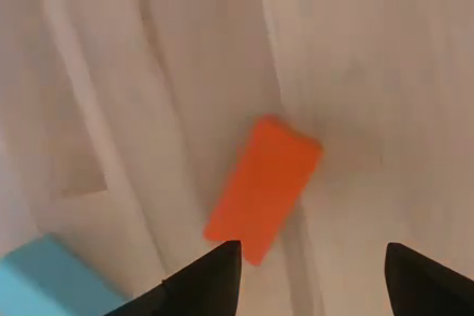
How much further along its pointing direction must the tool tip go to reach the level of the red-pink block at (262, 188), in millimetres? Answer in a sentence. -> The fingertips would draw even with the red-pink block at (262, 188) after a forward move of 46 mm.
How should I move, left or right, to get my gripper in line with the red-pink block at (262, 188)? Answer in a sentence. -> To center on the red-pink block at (262, 188), the arm must translate left.
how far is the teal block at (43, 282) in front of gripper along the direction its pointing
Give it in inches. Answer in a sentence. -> Along the tool axis, the teal block at (43, 282) sits beyond the tool tip by 1.7 in.
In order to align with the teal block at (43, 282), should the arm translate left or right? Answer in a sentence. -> To reach the teal block at (43, 282), the hand has to go left.
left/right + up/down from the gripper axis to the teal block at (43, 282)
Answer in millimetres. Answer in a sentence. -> Move the gripper 124 mm to the left and 38 mm down.
